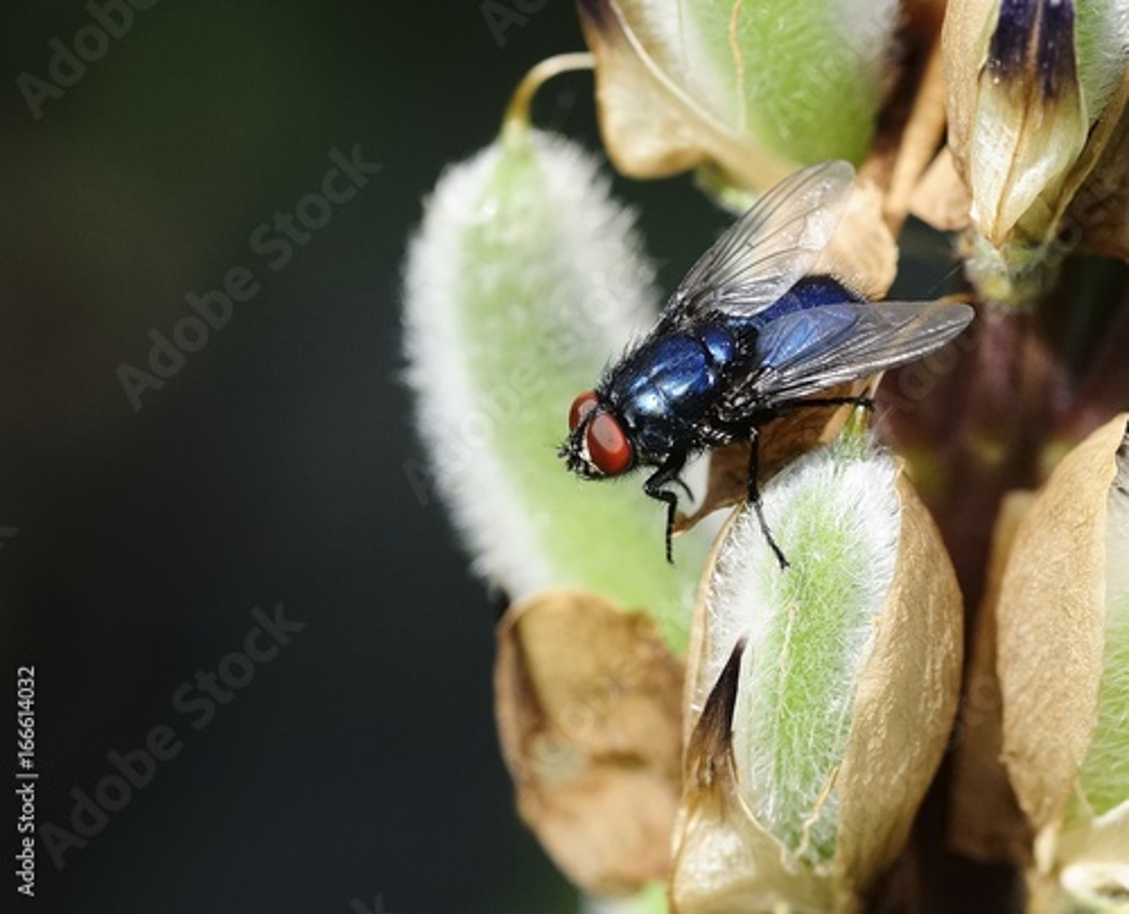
**Question:** From where this photo was taken, how far away is the bluebottle fly at pixel (746,344) (millimetres)?
**Answer:** 94 millimetres.

